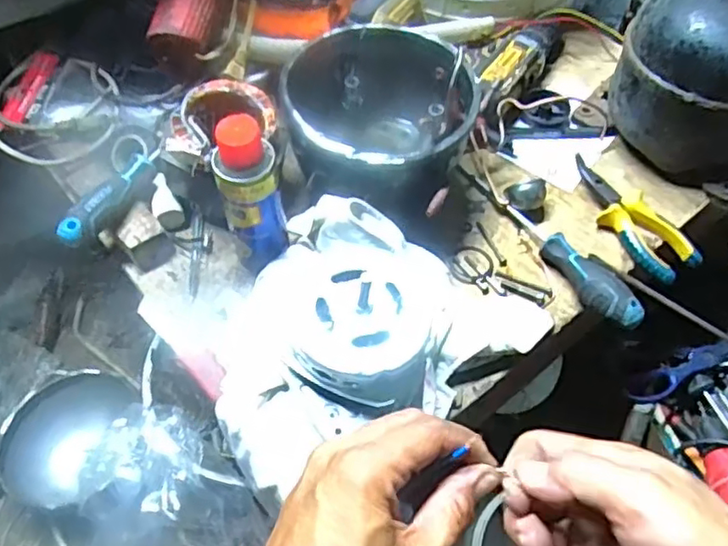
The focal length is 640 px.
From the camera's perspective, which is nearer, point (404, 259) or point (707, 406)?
point (404, 259)

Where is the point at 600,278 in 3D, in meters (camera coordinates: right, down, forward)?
(0.214, 0.005, 0.581)

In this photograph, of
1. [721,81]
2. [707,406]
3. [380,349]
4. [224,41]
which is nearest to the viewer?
[380,349]

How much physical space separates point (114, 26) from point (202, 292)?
1.097 ft

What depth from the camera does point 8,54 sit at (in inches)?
33.94

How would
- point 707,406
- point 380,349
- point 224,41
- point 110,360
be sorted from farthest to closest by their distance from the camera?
1. point 110,360
2. point 707,406
3. point 224,41
4. point 380,349

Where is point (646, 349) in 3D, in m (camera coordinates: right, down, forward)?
(0.338, 0.092, 0.767)

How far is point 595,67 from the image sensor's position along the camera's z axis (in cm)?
79.5

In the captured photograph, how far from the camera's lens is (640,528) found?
0.928ft

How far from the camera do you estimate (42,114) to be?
67.9 centimetres

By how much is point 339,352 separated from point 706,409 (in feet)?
1.712

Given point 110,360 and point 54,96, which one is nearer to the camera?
point 54,96

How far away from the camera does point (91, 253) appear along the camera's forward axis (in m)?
1.020

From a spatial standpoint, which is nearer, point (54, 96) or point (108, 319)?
point (54, 96)

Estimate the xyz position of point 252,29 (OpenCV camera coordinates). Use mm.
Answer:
(-123, -270, 710)

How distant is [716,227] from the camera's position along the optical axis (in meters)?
0.812

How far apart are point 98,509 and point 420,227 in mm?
450

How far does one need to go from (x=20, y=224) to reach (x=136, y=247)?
1.631 feet

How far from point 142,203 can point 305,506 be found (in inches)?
16.97

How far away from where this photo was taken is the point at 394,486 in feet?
0.969

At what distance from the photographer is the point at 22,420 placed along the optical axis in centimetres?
81.0

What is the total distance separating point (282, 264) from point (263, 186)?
0.080m

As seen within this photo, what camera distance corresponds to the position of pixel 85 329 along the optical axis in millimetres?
961
